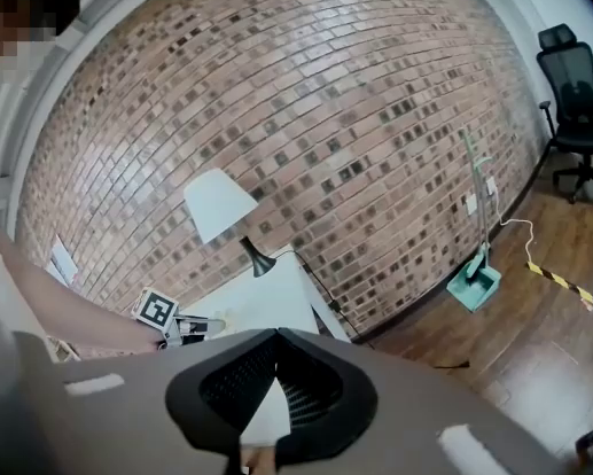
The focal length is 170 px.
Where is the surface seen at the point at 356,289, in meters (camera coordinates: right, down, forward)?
(0.285, 0.244, 0.785)

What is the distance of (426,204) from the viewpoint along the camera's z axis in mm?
707

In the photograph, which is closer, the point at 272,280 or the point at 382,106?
the point at 272,280

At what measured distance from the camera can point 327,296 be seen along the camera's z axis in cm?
77.0

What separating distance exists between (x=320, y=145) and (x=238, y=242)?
0.494m

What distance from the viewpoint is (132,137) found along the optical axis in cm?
49.3

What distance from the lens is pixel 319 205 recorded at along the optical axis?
66.4cm

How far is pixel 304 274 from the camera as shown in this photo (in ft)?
2.260

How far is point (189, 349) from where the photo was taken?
6.4 cm

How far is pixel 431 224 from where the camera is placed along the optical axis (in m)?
0.737

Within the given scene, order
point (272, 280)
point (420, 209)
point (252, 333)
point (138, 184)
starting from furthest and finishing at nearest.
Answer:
point (420, 209) > point (138, 184) > point (272, 280) > point (252, 333)

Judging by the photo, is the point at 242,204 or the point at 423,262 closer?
the point at 242,204

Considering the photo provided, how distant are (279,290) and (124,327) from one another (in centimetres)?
34.0

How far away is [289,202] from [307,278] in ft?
1.033

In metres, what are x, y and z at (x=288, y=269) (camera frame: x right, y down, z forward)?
(-0.022, 0.091, 0.492)

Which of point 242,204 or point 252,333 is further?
point 242,204

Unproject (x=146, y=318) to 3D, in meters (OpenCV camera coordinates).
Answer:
(-0.269, 0.147, 0.227)

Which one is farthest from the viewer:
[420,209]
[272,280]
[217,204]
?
[420,209]

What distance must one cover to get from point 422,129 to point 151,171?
46.07 inches

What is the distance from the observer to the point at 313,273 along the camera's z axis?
0.737 m

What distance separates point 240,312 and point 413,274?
844mm

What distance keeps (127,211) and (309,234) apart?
0.825 meters

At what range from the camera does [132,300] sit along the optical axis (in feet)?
2.233
